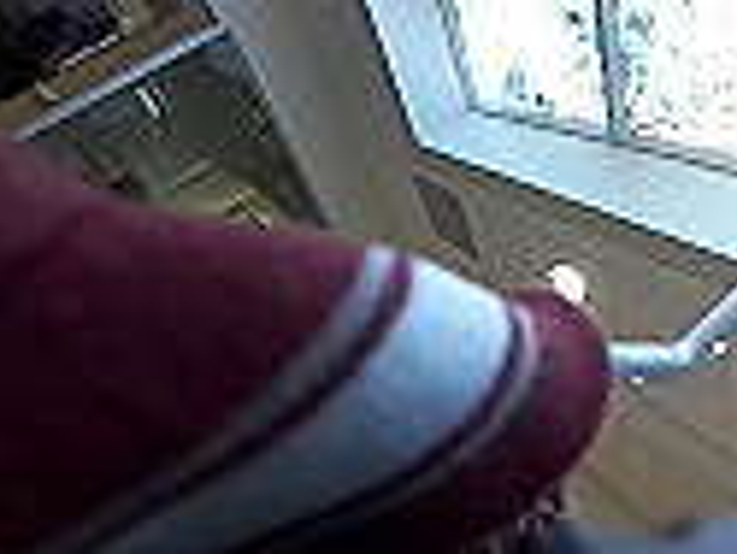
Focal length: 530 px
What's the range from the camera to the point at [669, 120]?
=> The depth is 2065 mm.
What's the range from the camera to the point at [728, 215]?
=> The depth is 1906 mm.
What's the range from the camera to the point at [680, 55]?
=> The depth is 1867 mm.
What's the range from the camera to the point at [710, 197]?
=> The depth is 1980 mm.
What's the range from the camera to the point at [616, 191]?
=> The depth is 2161 mm.
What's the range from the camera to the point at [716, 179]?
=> The depth is 2019 mm.
